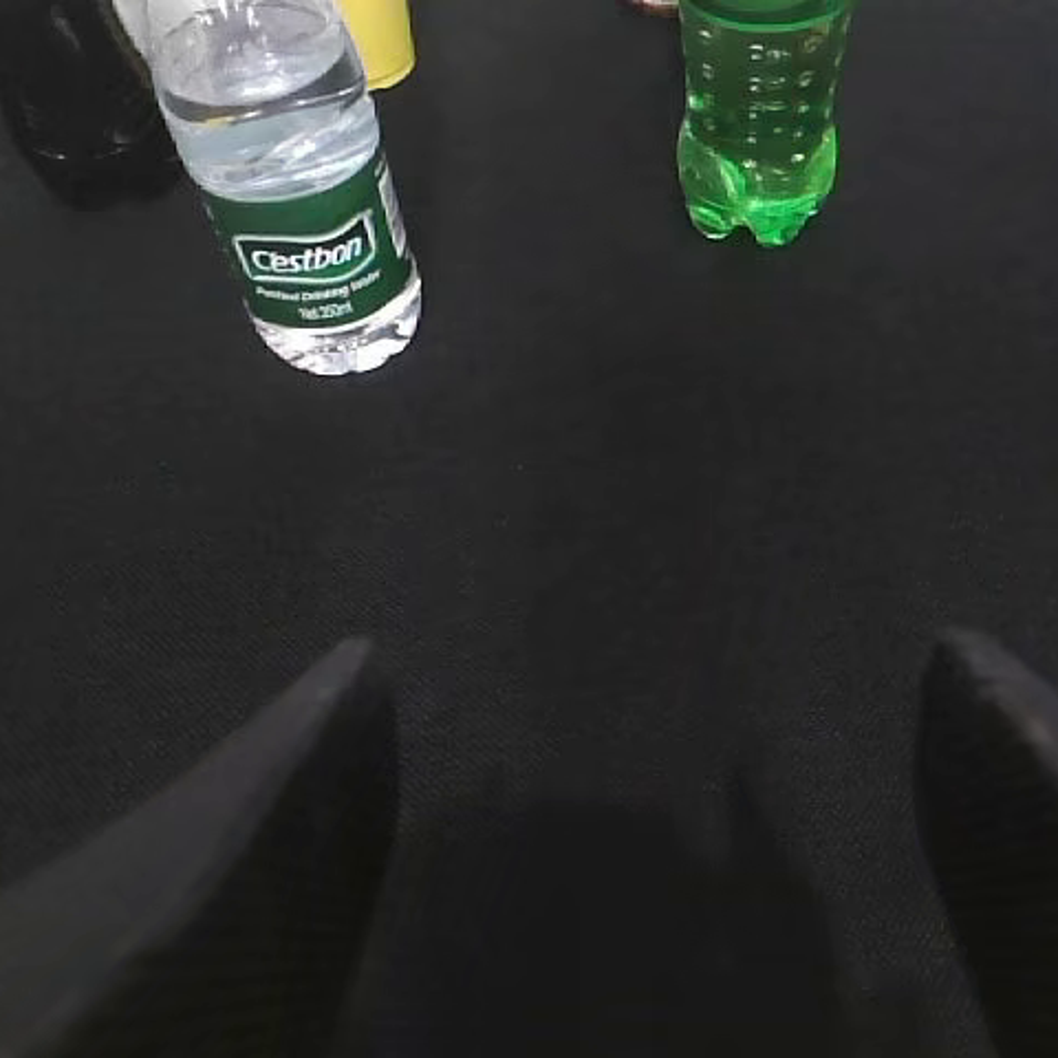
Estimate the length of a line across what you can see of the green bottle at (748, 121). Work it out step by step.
Physical size ≈ 5.4 cm
Endpoints: (682, 121), (836, 123)
Size in pixels = sqrt((836 - 682)^2 + (123 - 121)^2) = 154 px
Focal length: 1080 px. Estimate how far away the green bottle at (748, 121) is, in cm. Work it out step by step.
Distance = focal length * physical size / size in pixels = 1080 * 5.4 / 154 = 37.9 cm
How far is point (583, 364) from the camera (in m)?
0.36
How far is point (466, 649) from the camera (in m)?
0.29
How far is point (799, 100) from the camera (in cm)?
35.8
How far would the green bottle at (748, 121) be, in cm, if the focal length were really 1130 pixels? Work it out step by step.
Distance = focal length * physical size / size in pixels = 1130 * 5.4 / 154 = 39.6 cm
